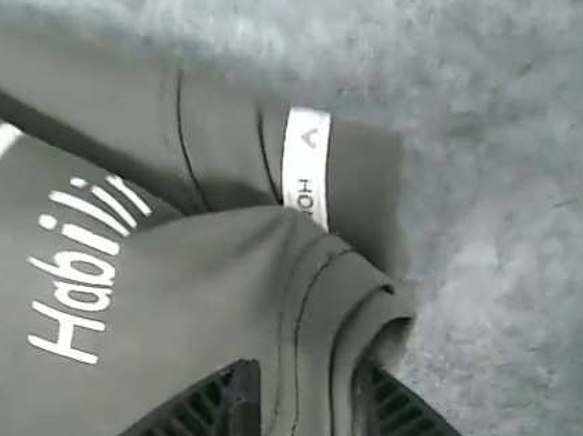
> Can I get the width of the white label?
0.011m.
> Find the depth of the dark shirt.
0.149m.
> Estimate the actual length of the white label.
0.025m.
